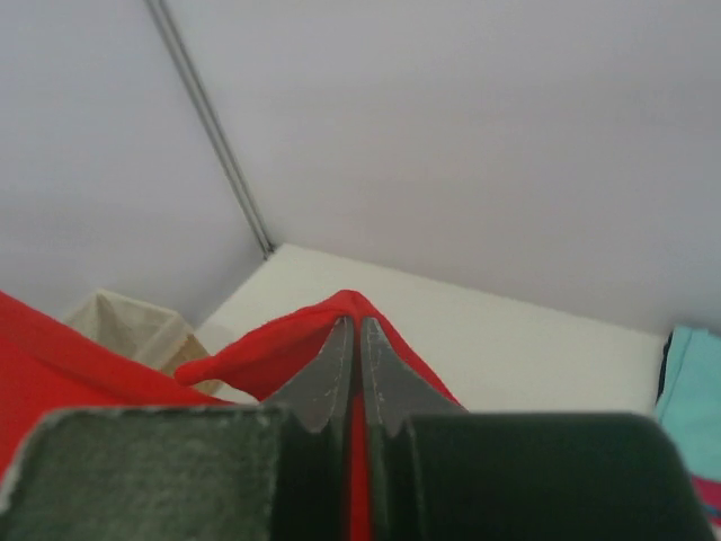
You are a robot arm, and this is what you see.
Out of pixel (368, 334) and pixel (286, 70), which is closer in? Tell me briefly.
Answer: pixel (368, 334)
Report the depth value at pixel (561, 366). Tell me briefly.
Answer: Close to 27.2 inches.
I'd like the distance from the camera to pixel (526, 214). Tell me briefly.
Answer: The camera is 27.8 inches from pixel (526, 214).
